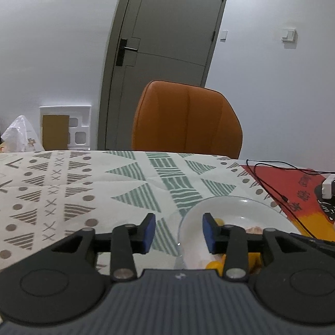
Operator: what is distance of the patterned tablecloth @ [79, 185] to the camera
Give it in cm. Reply in plain English.
Robot: Maybe 30.2cm.
Operator: How far from the camera would you say pixel [312, 100] is in cm? Reply in plain English.
Robot: That's 66.9cm.
Operator: What distance separates the patterned tablecloth @ [79, 185] from pixel [196, 135] in cm? Reply in plain English.
Robot: Somewhere around 56.1cm.
Operator: ok so pixel [178, 32] and pixel [264, 220], which one is further away from the camera in this shot
Reply in plain English.
Robot: Farther: pixel [178, 32]
Operator: Which is farther out, pixel [196, 135] or pixel [44, 83]? Reply in plain English.
Robot: Pixel [44, 83], it's more distant.
